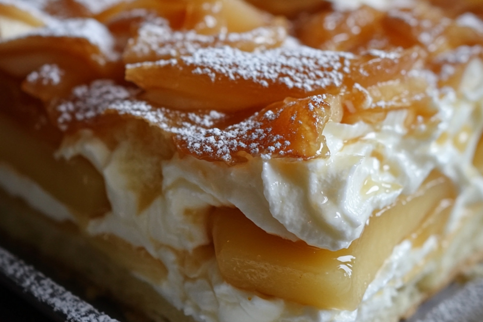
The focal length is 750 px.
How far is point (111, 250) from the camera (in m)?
0.150
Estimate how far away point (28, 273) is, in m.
0.143
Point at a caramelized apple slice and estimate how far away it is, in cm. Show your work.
Pixel: (314, 263)
Endpoints: (222, 275), (446, 213)
Size in pixels = sqrt((446 - 222)**2 + (275 - 213)**2) = 232 px
True size ~ 3.9 cm
Distance from the camera = focal length * true size / size in pixels = 750 * 3.9 / 232 = 12.6 cm
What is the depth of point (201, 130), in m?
0.130
